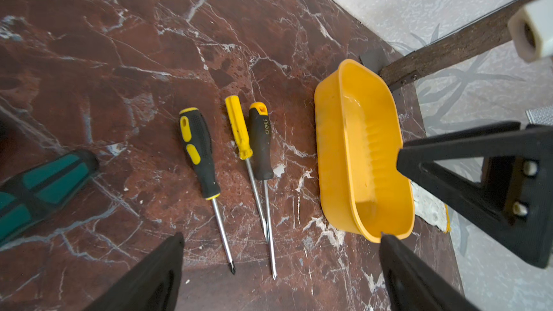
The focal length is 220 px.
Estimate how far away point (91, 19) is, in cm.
19.3
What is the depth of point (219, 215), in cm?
21.0
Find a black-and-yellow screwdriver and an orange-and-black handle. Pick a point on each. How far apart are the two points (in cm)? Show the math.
Black-and-yellow screwdriver: pixel (192, 125), depth ≈ 20.0 cm
Orange-and-black handle: pixel (260, 130), depth ≈ 24.8 cm
Gap across the image ≈ 5.9 cm
Depth gap = 24.8 - 20.0 = 4.8 cm
Total distance = √(gap across the image² + depth gap²) = √(5.9² + 4.8²) = 7.6 cm
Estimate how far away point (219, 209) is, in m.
0.220
